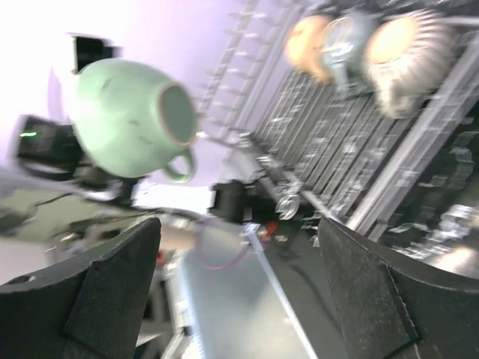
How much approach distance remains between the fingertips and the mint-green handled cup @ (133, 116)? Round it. In the pointing direction, the distance still to close between the jaws and the mint-green handled cup @ (133, 116) is 8 cm.
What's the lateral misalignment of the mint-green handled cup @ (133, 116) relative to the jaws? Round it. Compared with the fingertips, the mint-green handled cup @ (133, 116) sits off to the side by 7 cm to the left.
